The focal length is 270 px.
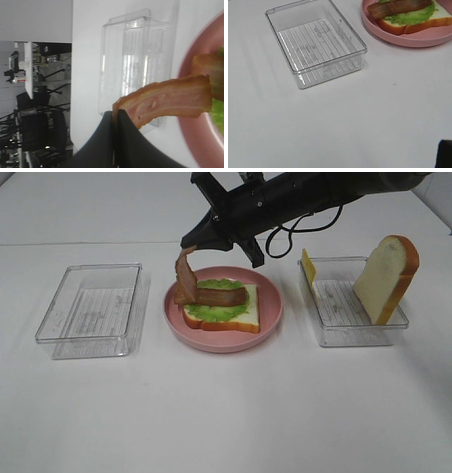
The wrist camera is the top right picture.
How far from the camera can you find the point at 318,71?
18.08 inches

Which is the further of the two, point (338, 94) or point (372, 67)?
point (372, 67)

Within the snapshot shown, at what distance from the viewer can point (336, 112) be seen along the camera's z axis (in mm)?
436

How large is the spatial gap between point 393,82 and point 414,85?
3.5cm

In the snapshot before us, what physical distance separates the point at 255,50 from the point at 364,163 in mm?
311

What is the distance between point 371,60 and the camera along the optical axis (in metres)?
0.515

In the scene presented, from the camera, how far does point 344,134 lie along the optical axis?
0.410 meters

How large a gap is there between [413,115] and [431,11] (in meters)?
0.238

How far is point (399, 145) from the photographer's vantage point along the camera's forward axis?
396mm

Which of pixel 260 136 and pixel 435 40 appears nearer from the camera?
pixel 260 136

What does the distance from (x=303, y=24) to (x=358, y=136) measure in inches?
11.67

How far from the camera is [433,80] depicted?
0.478m

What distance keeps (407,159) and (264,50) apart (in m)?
0.333

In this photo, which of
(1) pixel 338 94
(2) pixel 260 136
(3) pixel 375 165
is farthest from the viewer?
(1) pixel 338 94

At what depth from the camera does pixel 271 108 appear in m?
0.443

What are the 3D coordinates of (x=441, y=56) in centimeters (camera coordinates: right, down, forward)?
(18.4, -5.1, 51.8)

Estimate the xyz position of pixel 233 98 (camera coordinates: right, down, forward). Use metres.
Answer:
(-0.179, 0.025, 0.457)

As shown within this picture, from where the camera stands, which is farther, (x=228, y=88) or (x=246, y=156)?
(x=228, y=88)

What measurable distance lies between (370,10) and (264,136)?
0.324m

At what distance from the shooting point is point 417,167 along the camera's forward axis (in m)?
0.375

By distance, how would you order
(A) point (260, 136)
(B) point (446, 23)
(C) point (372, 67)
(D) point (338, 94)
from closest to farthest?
(A) point (260, 136), (D) point (338, 94), (C) point (372, 67), (B) point (446, 23)

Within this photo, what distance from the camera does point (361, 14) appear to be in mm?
610

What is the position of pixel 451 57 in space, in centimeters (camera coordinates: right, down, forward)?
(20.1, -4.8, 51.5)
